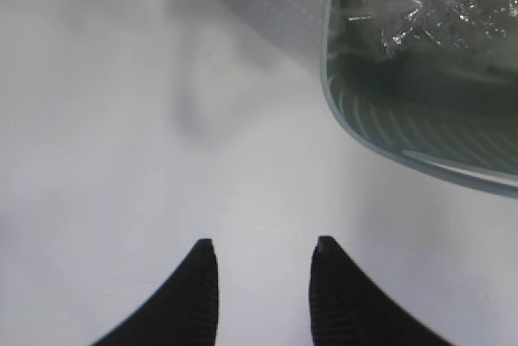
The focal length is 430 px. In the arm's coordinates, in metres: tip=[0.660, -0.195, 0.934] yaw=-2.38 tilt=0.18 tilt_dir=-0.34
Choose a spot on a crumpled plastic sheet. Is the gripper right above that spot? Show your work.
Crumpled plastic sheet: pixel (438, 5)
Where the gripper would land: (275, 142)
Error right in the picture ≈ 0.077 m
Error up in the picture ≈ 0.073 m
Picture right, in the arm's axes = (cos(yaw), sin(yaw)) = (cos(-2.38), sin(-2.38)) = (-0.724, -0.690)
Picture up, in the arm's axes = (-sin(yaw), cos(yaw)) = (0.690, -0.724)
Move = error right * picture right + error up * picture up = 0.077 * (-0.724, -0.690) + 0.073 * (0.690, -0.724) = (-0.005, -0.106) m
New position = tip + move = (0.660, -0.195) + (-0.005, -0.106) = (0.655, -0.301) m
Distance to move = sqrt((-0.005)^2 + (-0.106)^2) = 0.106 m
Lined up (within 0.02 m)? 0.106 >= 0.02, so no
